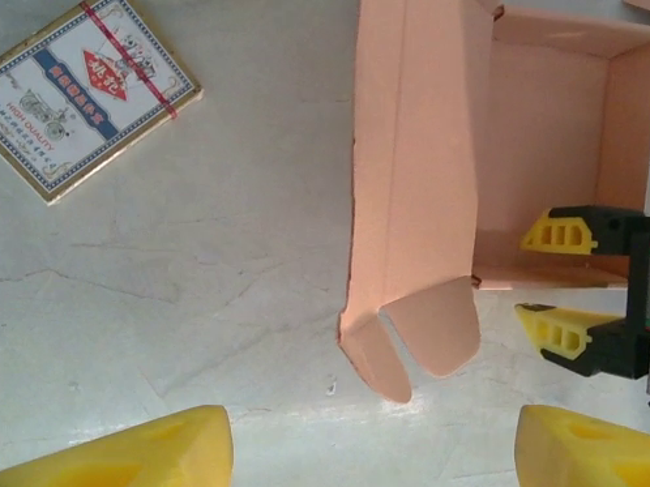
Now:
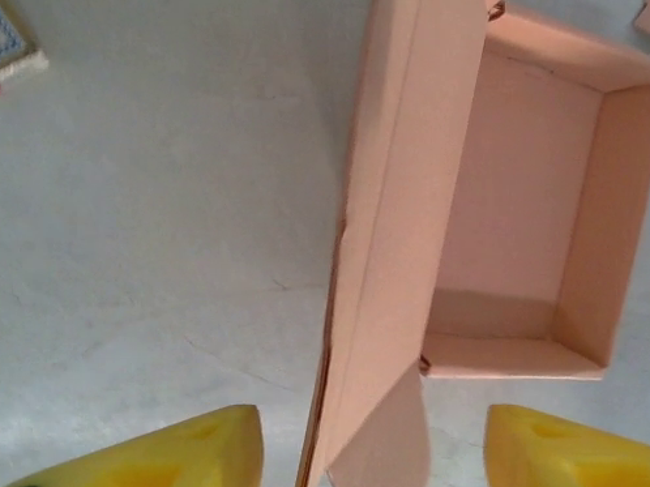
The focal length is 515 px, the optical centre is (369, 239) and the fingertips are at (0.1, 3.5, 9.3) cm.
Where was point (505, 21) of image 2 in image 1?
[508, 18]
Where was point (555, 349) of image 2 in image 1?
[593, 272]
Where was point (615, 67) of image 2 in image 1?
[611, 37]
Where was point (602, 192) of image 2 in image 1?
[613, 140]
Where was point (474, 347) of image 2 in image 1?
[519, 272]
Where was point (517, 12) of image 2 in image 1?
[518, 10]
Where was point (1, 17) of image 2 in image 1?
[179, 71]
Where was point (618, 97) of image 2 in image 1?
[619, 60]
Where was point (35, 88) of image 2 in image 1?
[197, 114]
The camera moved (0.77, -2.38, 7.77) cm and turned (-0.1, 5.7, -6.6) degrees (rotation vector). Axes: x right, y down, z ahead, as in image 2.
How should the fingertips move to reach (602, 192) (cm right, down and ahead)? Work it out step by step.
In image 1: (613, 140)
Lens distortion: small
Corrected for the turn = (613, 140) rotated by (0.1, -5.7, 6.6) degrees = (562, 168)
Disparity in x = 562 - 602 = -40 px
Pixels from centre = 562 - 369 = 193 px
Depth = (focal length × move right - pixels from centre × move ahead) / disparity = (515 × 0.77 - 193 × 7.77) / (-40) = (396.55 - 1499.61) / (-40) = -1103.06 / (-40) = 27.6 cm
Right of the camera = (x - centre x) × depth / focal length = (602 - 369) × 27.6 / 515 = 12.5 cm
Down from the camera = (y - centre y) × depth / focal length = (192 - 239) × 27.6 / 515 = -2.5 cm
From the fingertips = (right, down, depth) - fingertips = (12.5, -2.5, 27.6) - (0.1, 3.5, 9.3) = (12.4, -6.0, 18.3) cm
Would closing now pinch that exact spot? no
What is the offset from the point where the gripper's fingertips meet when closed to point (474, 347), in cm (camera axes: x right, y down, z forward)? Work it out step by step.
In image 1: (519, 272)
Lens distortion: small
Corrected for the turn = (519, 272) rotated by (0.1, -5.7, 6.6) degrees = (460, 284)
Disparity in y = 284 - 347 = -63 px
Pixels from centre = 284 - 239 = 45 px
Depth = (focal length × move down - pixels from centre × move ahead) / disparity = (515 × (-2.38) - 45 × 7.77) / (-63) = (-1225.7 - 349.65) / (-63) = -1575.35 / (-63) = 25.0 cm
Right of the camera = (x - centre x) × depth / focal length = (474 - 369) × 25.0 / 515 = 5.1 cm
Down from the camera = (y - centre y) × depth / focal length = (347 - 239) × 25.0 / 515 = 5.2 cm
From the fingertips = (right, down, depth) - fingertips = (5.1, 5.2, 25.0) - (0.1, 3.5, 9.3) = (5.0, 1.7, 15.7) cm
Would closing now pinch that exact spot? no
